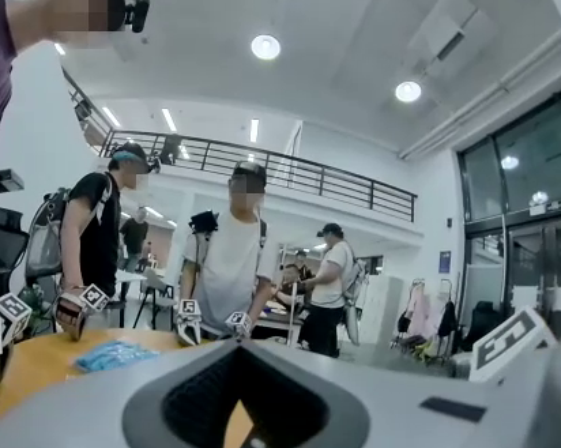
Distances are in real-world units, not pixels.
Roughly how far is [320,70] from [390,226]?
379.9cm

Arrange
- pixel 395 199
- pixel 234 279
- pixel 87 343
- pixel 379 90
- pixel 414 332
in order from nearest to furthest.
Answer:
pixel 87 343
pixel 234 279
pixel 414 332
pixel 379 90
pixel 395 199

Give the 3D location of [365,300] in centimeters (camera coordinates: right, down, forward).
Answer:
(247.0, 211.7, 555.8)

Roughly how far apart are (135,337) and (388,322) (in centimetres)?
564.8

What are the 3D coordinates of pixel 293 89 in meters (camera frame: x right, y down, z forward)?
(0.377, -3.054, 4.308)

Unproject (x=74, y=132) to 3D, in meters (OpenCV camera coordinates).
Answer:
(-2.020, -0.997, 1.368)

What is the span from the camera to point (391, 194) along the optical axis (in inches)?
195.94

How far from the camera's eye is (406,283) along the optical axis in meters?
4.797

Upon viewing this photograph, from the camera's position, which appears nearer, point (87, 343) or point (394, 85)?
point (87, 343)

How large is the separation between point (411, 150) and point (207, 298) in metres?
5.948

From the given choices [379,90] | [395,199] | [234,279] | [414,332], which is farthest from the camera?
[395,199]

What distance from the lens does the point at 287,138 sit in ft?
18.394

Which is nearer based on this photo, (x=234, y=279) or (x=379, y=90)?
(x=234, y=279)

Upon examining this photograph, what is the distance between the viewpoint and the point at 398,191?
5060 mm

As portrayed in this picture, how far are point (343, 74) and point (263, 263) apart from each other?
4.869m

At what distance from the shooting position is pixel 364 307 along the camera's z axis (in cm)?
551.2

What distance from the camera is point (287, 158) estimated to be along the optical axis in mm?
4534

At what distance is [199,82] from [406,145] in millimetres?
5487

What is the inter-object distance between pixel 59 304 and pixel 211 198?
136.42 inches

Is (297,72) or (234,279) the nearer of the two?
(234,279)

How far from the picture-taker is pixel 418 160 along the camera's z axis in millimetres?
5292

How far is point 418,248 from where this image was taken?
4.719m

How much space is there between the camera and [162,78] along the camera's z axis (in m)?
3.650
